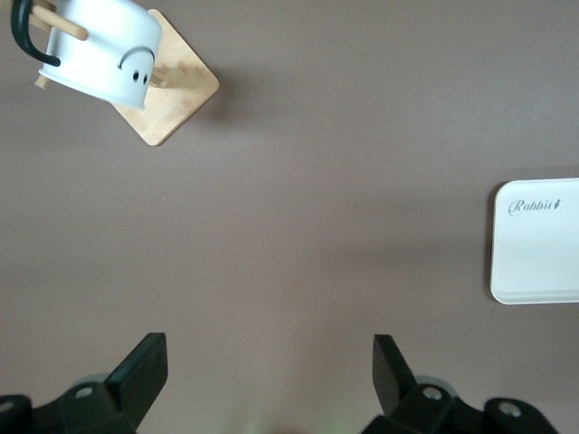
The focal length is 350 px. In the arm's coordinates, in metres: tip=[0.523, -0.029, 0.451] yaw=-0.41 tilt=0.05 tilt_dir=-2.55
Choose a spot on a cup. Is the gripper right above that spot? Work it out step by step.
Cup: at (109, 65)
Spot straight below the gripper: (293, 222)
Offset right in the image: about -0.155 m
Offset up in the image: about 0.183 m
Image right, in the arm's axes = (cos(yaw), sin(yaw)) = (cos(-0.41), sin(-0.41)) = (0.917, -0.399)
Image up, in the arm's axes = (-sin(yaw), cos(yaw)) = (0.399, 0.917)
Move = offset right * image right + offset up * image up = -0.155 * (0.917, -0.399) + 0.183 * (0.399, 0.917) = (-0.069, 0.230) m
New position = tip + move = (0.523, -0.029) + (-0.069, 0.230) = (0.454, 0.201) m
Distance to move = sqrt((-0.069)^2 + 0.230^2) = 0.240 m
Lined up (within 0.02 m)? 0.240 >= 0.02, so no
